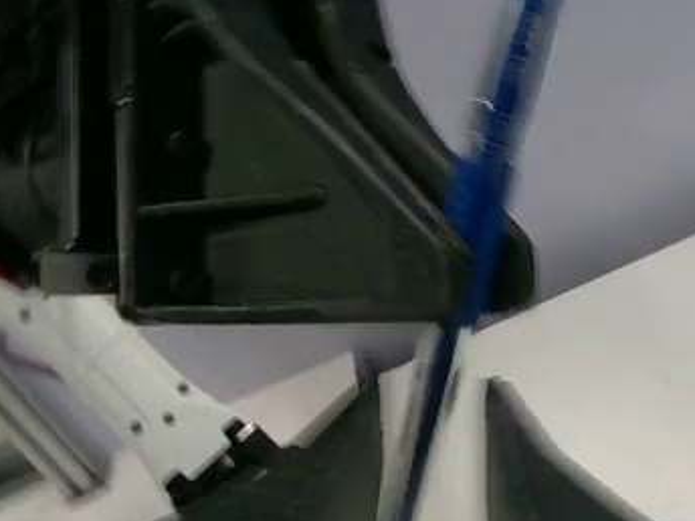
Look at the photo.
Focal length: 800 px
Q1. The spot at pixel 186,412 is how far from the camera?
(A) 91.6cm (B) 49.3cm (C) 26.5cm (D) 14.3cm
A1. B

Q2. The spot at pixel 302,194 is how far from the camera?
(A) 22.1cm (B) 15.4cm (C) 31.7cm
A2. B

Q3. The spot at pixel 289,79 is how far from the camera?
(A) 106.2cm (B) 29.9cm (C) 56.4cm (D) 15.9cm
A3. D

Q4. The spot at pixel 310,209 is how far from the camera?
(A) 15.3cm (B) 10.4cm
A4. A

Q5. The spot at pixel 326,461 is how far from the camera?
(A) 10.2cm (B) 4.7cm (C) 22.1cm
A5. A

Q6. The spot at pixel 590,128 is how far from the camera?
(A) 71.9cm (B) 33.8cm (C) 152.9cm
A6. A

